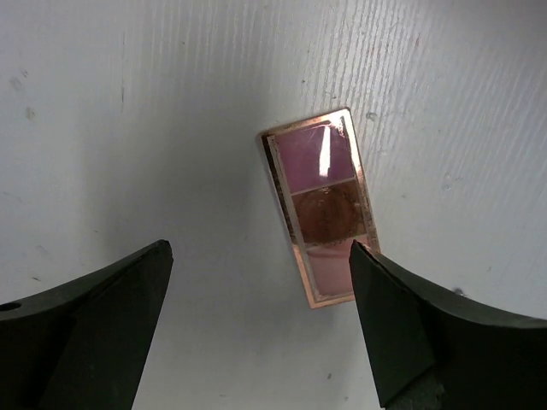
Quick sanity check: is the square palette at column 312, row 154 closer than 9.8 cm to the end effector tips? yes
